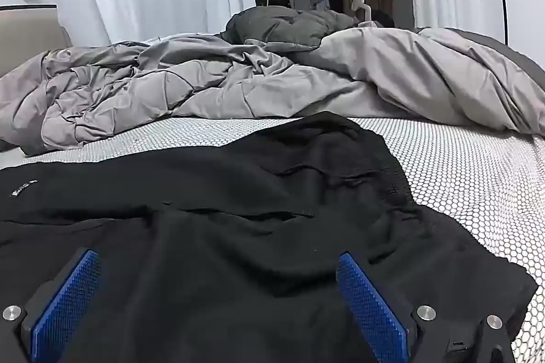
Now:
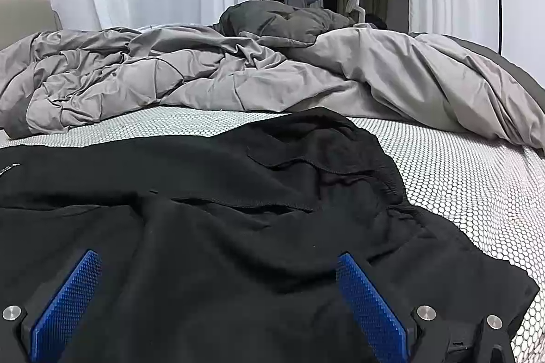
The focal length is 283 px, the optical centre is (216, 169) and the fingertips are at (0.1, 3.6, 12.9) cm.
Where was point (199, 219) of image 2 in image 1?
[204, 228]
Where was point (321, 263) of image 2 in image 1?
[322, 266]
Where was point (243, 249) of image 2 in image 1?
[245, 255]
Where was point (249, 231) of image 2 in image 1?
[252, 238]
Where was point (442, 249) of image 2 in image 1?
[442, 249]
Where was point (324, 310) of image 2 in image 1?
[324, 312]
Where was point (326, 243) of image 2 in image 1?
[328, 247]
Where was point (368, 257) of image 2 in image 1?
[370, 259]
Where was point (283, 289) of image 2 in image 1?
[284, 292]
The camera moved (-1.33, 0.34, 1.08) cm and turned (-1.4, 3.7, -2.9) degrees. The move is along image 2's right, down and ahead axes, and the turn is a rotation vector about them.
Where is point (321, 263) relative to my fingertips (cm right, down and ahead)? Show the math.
Same point in image 1: (322, 266)
Lens distortion: large, but it has little effect on this depth
Without the rotation = (322, 266) rotated by (1.4, -3.7, 2.9) degrees = (296, 261)
Disparity in x = 296 - 321 = -25 px
Pixels from centre = 296 - 216 = 80 px
Depth = (focal length * move right - pixels from centre * move ahead) / disparity = (283 * (-1.33) - 80 * 1.08) / (-25) = (-376.39 - 86.4) / (-25) = -462.79 / (-25) = 18.5 cm
Right of the camera ≈ 7.6 cm
Down from the camera ≈ 6.8 cm
Offset = (right, down, depth) - fingertips = (7.6, 6.8, 18.5) - (0.1, 3.6, 12.9) = (7.5, 3.2, 5.6) cm
Would the fingertips close on that exact spot? no
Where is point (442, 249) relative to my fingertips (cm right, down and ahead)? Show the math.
Same point in image 1: (442, 249)
Lens distortion: too large to triangulate
Estimated depth ≈ 13.7 cm
Right of the camera ≈ 15.0 cm
Down from the camera ≈ 5.4 cm
Offset = (right, down, depth) - fingertips = (15.0, 5.4, 13.7) - (0.1, 3.6, 12.9) = (14.9, 1.8, 0.8) cm
Would the fingertips close on that exact spot? no
